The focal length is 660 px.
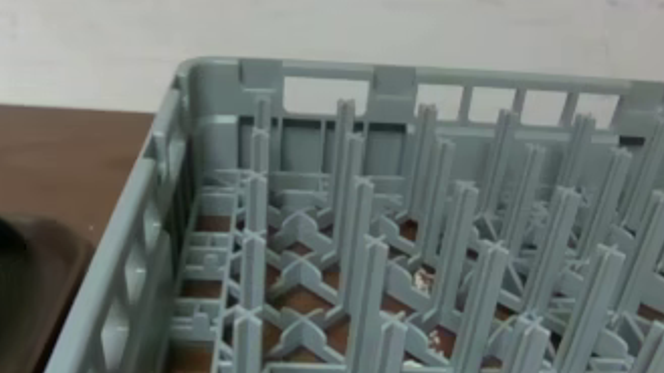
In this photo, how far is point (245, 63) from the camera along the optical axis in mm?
308

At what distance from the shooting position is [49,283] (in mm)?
378

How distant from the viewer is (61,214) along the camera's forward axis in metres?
0.45

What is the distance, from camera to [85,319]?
0.15m

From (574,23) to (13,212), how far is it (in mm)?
479

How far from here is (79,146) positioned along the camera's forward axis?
1.774 feet

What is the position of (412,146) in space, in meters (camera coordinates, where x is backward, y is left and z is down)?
(-0.339, -0.041, -0.020)

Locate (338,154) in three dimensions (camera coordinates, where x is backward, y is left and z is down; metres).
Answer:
(-0.329, -0.003, -0.016)

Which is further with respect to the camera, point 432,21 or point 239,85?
point 432,21

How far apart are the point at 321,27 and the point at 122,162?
207 millimetres

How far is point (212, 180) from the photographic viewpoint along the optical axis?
334 millimetres

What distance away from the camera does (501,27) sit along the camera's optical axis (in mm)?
581

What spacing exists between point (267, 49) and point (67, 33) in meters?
0.18

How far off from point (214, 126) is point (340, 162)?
6.4cm

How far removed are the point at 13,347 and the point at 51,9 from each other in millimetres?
340

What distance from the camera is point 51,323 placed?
341 millimetres

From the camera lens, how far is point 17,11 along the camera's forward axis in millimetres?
563

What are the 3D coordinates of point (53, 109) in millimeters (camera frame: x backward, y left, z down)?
(-602, 259, -71)

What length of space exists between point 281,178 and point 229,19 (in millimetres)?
278

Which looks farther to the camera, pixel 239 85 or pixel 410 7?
pixel 410 7
